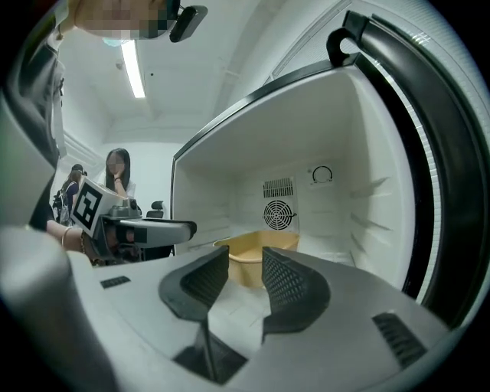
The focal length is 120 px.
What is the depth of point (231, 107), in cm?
14.6
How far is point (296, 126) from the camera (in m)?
0.147
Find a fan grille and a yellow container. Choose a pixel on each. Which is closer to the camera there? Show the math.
Fan grille: at (278, 214), depth ≈ 30.1 cm
Yellow container: at (246, 248), depth ≈ 24.7 cm
Compare the depths: 24.7 < 30.1
Answer: yellow container
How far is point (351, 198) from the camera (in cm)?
18.6
